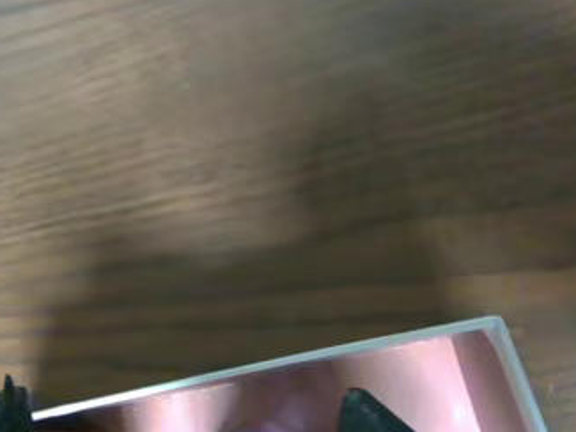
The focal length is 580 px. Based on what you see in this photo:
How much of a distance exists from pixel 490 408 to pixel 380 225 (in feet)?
0.255

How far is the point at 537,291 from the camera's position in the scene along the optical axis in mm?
231

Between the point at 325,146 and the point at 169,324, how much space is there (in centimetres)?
10.3

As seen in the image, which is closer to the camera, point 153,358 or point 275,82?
point 153,358

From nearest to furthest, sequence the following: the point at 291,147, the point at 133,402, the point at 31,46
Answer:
the point at 133,402, the point at 291,147, the point at 31,46

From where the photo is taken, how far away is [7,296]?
0.258 meters

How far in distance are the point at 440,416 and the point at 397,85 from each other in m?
0.134

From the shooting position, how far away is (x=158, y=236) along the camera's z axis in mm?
256

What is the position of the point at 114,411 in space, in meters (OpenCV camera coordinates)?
(-0.074, 0.084, 0.237)

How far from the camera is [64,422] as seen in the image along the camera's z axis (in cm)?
22.6

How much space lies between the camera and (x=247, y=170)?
0.845 feet

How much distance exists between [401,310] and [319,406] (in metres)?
0.049

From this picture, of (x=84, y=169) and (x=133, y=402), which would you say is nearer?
(x=133, y=402)

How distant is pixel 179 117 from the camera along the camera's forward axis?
268 millimetres

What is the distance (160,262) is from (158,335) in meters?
0.032

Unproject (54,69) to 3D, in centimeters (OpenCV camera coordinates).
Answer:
(-12.2, -7.7, 28.5)

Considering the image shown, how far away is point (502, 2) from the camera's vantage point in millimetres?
260

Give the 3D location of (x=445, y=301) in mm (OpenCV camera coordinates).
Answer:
(59, 33, 235)

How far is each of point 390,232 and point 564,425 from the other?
0.295 feet

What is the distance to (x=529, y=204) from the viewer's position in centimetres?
23.9

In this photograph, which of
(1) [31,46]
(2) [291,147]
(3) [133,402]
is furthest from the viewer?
(1) [31,46]

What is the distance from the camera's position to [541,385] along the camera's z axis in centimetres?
22.4

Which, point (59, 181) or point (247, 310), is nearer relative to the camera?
point (247, 310)
